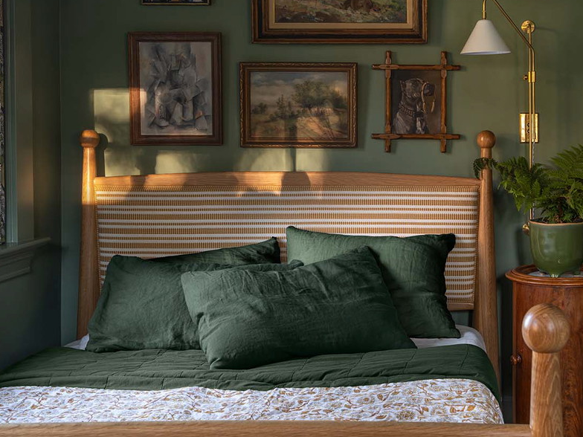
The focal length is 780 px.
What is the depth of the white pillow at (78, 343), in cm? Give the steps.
Opposite edges: (65, 346), (88, 335)
True size ≈ 10.3 cm
Apparent size = √((88 - 65)² + (346 - 335)²) = 25 px
Depth = focal length · true size / apparent size = 780 · 10.3 / 25 = 321.4 cm
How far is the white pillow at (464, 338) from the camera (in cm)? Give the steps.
Opposite edges: (411, 339), (484, 342)
True size ≈ 28.1 cm
Apparent size = √((484 - 411)² + (342 - 339)²) = 73 px
Depth = focal length · true size / apparent size = 780 · 28.1 / 73 = 300.2 cm
